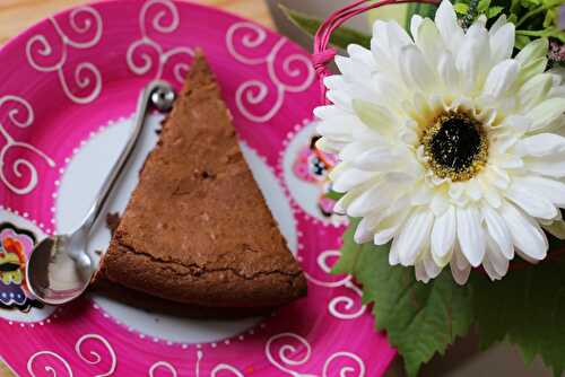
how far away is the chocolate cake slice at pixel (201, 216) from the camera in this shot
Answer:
Roughly 48.7 cm.
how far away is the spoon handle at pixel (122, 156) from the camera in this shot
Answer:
Roughly 50.5 cm.
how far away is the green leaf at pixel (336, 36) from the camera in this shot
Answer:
Roughly 46.6 cm.
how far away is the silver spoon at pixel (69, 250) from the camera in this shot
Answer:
Roughly 48.0 cm.
